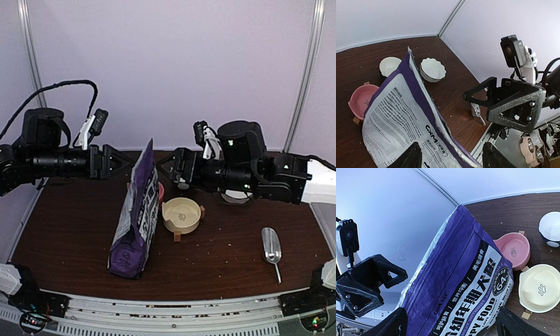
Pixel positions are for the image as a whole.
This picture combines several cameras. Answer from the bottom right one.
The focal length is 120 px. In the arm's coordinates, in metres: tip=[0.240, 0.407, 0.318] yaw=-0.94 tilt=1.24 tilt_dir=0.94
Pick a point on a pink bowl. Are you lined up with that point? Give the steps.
Pink bowl: at (512, 250)
Going straight down, the gripper lands at: (521, 319)
Error right in the picture ≈ 0.042 m (as if seen from straight overhead; perspective puts the point's pixel left of the landing spot)
Error up in the picture ≈ 0.216 m
Picture right, in the arm's axes = (cos(yaw), sin(yaw)) = (cos(-0.94), sin(-0.94)) = (0.590, -0.808)
Picture up, in the arm's axes = (-sin(yaw), cos(yaw)) = (0.808, 0.590)
Move = error right × picture right + error up × picture up = 0.042 × (0.590, -0.808) + 0.216 × (0.808, 0.590) = (0.199, 0.094) m
Goal = tip + move = (0.240, 0.407) + (0.199, 0.094) = (0.439, 0.501) m
Length of the move = √(0.199² + 0.094²) = 0.220 m
Lined up (within 0.02 m)? 0.220 ≥ 0.02, so no
